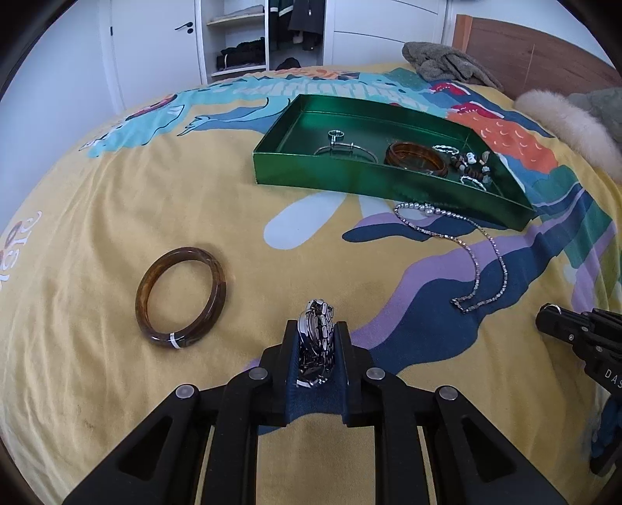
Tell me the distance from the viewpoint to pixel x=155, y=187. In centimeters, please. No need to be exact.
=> 21 cm
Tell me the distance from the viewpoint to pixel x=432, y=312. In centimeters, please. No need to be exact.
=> 14 cm
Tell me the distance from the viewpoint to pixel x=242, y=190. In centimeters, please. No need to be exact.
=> 20 cm
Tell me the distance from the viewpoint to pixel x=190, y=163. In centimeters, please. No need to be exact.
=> 24 cm
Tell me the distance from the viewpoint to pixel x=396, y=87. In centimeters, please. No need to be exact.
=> 53 cm
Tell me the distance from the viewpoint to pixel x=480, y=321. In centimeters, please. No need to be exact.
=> 14 cm
